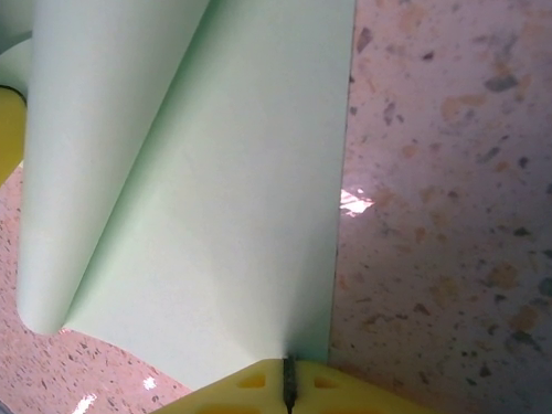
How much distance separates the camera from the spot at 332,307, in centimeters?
About 7.9cm

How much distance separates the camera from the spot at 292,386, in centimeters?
About 7.5cm

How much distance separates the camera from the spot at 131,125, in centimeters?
About 8.0cm

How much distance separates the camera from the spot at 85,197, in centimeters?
About 9.1cm

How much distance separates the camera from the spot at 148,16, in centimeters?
About 6.5cm

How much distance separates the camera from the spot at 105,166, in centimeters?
About 8.6cm

